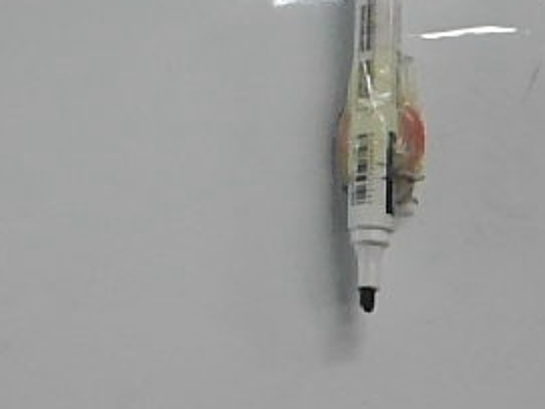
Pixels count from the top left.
The z-distance from the camera to the surface at (77, 240) is 0.332 metres.
Along the camera's viewing axis, the surface at (15, 289) is 0.325 metres out.
The Euclidean distance from the surface at (523, 401) to the surface at (244, 347) measures 0.091 metres.
In camera coordinates, the surface at (39, 164) has a depth of 0.342 metres.
The surface at (342, 25) sits 0.367 metres from the camera.
The surface at (244, 347) is at a depth of 0.324 metres.
